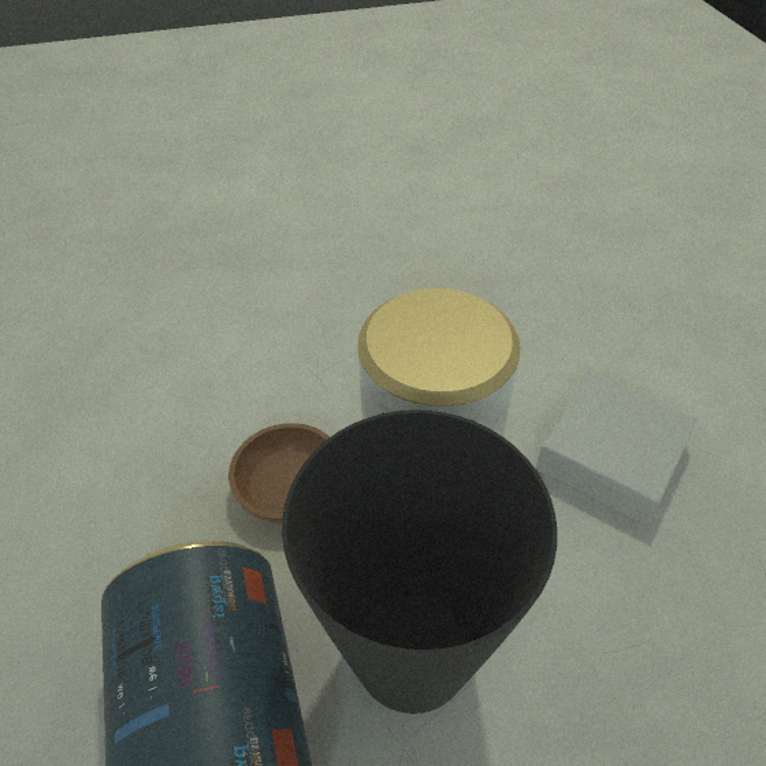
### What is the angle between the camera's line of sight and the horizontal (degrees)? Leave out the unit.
49

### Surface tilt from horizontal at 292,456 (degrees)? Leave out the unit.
2

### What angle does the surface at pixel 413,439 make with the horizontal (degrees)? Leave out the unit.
83

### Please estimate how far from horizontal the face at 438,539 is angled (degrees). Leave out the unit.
82

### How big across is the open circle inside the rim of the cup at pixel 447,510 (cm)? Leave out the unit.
8.8

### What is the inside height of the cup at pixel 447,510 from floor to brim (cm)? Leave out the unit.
12.3

